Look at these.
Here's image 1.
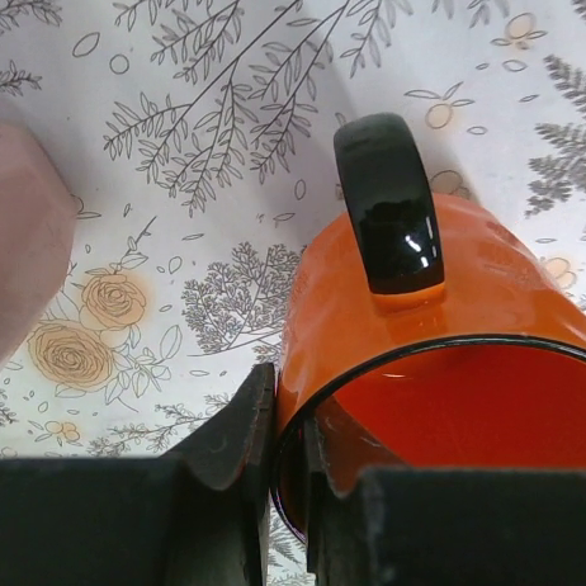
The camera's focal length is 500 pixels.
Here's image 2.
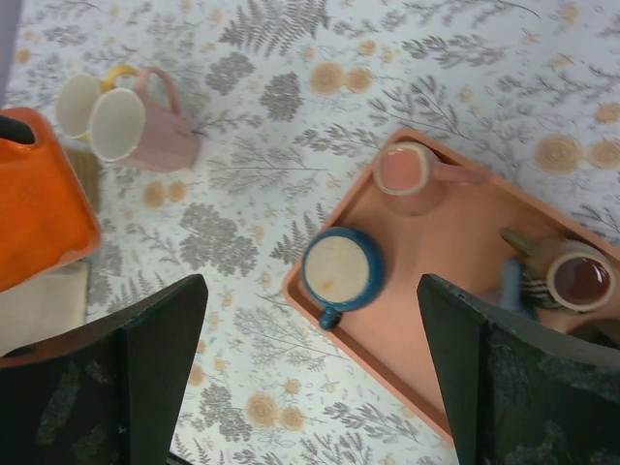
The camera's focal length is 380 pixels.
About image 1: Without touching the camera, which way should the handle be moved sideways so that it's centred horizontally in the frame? left
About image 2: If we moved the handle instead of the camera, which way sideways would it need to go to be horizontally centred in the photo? right
